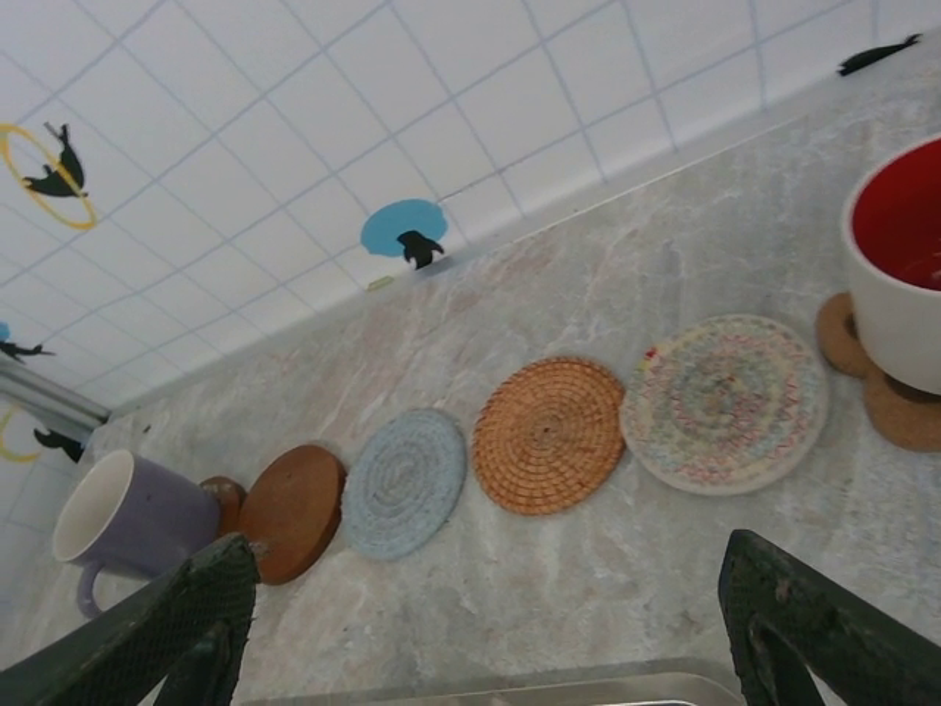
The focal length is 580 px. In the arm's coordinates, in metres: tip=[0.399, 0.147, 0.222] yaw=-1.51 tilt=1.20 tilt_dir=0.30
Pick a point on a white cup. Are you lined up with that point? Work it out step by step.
White cup: pixel (893, 206)
Where the gripper would land if lowered straight down: below the image
Gap right in the image ≈ 0.121 m
Gap up in the image ≈ 0.174 m
Image right, in the arm's axes = (cos(yaw), sin(yaw)) = (cos(-1.51), sin(-1.51)) = (0.061, -0.998)
Image up, in the arm's axes = (-sin(yaw), cos(yaw)) = (0.998, 0.061)
Move = gap right · image right + gap up · image up = 0.121 · (0.061, -0.998) + 0.174 · (0.998, 0.061) = (0.181, -0.110) m
New position = tip + move = (0.399, 0.147) + (0.181, -0.110) = (0.580, 0.037) m
Distance to move = √(0.181² + (-0.110)²) = 0.212 m
Lined up (within 0.02 m)? 0.212 ≥ 0.02, so no
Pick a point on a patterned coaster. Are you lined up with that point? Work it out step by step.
Patterned coaster: pixel (724, 411)
Where the gripper would land if lowered straight down: below the image
Gap right in the image ≈ 0.023 m
Gap up in the image ≈ 0.136 m
Image right, in the arm's axes = (cos(yaw), sin(yaw)) = (cos(-1.51), sin(-1.51)) = (0.061, -0.998)
Image up, in the arm's axes = (-sin(yaw), cos(yaw)) = (0.998, 0.061)
Move = gap right · image right + gap up · image up = 0.023 · (0.061, -0.998) + 0.136 · (0.998, 0.061) = (0.137, -0.015) m
New position = tip + move = (0.399, 0.147) + (0.137, -0.015) = (0.536, 0.132) m
Distance to move = √(0.137² + (-0.015)²) = 0.138 m
Lined up (within 0.02 m)? 0.138 ≥ 0.02, so no
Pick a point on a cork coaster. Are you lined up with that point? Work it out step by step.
Cork coaster: pixel (547, 434)
Where the gripper would land if lowered straight down: below the image
Gap right in the image ≈ -0.080 m
Gap up in the image ≈ 0.154 m
Image right, in the arm's axes = (cos(yaw), sin(yaw)) = (cos(-1.51), sin(-1.51)) = (0.061, -0.998)
Image up, in the arm's axes = (-sin(yaw), cos(yaw)) = (0.998, 0.061)
Move = gap right · image right + gap up · image up = -0.080 · (0.061, -0.998) + 0.154 · (0.998, 0.061) = (0.149, 0.089) m
New position = tip + move = (0.399, 0.147) + (0.149, 0.089) = (0.548, 0.236) m
Distance to move = √(0.149² + 0.089²) = 0.174 m
Lined up (within 0.02 m)? 0.174 ≥ 0.02, so no
